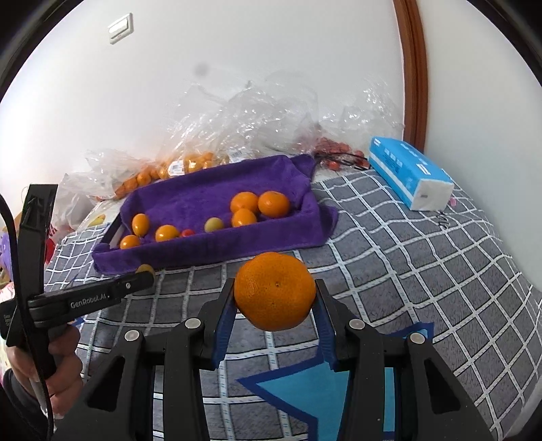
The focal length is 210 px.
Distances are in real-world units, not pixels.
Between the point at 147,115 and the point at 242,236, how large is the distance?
50.2cm

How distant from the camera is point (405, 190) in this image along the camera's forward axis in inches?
10.13

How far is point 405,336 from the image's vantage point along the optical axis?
0.440 ft

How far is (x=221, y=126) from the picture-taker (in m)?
0.43

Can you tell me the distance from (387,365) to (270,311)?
5.9 centimetres

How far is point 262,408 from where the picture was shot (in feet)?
0.36

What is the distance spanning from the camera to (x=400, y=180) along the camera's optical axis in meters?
0.27

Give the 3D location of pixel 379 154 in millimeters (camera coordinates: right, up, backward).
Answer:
(182, 135, -314)

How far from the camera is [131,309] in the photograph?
0.19 meters

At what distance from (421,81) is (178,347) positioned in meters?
0.68

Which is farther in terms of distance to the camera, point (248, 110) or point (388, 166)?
point (248, 110)

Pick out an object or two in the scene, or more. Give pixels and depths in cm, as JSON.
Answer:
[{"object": "grey checked cover", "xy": [423, 270], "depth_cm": 18.0}, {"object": "large mandarin", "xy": [274, 291], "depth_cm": 9.6}, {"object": "purple towel", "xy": [271, 237], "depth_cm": 23.1}, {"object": "blue tissue pack", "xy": [410, 176], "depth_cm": 24.1}]

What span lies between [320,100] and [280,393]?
0.57 metres

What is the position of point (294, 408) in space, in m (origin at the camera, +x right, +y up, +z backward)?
(0.014, -0.127, -0.110)

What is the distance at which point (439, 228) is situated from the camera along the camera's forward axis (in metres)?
0.22

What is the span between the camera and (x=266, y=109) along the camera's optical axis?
1.143 feet

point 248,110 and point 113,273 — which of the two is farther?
point 248,110

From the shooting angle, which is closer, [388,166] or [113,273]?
[113,273]
